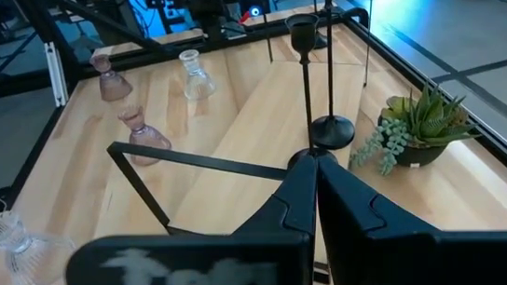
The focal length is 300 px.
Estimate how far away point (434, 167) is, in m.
0.45
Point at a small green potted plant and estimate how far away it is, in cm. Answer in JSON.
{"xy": [420, 124], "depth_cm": 39.4}
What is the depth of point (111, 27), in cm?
72.7
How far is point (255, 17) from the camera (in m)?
0.91
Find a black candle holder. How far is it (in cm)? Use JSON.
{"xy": [334, 130], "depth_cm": 44.2}
